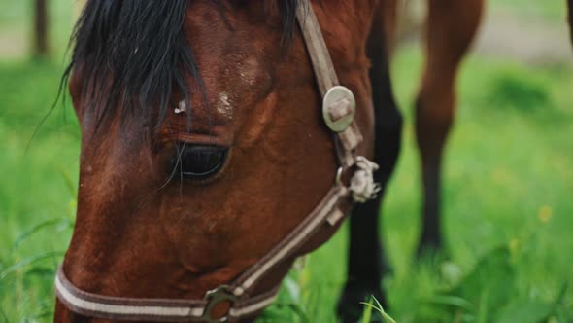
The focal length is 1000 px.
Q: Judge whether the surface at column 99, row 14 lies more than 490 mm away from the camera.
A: Yes.
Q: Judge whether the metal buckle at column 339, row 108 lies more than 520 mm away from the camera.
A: Yes.
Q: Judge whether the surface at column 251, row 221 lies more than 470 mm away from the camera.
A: Yes.
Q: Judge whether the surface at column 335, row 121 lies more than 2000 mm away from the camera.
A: No.
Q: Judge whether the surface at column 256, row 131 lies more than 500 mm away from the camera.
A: Yes.
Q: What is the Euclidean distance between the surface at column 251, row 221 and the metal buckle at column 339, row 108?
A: Looks like 6.0 in.
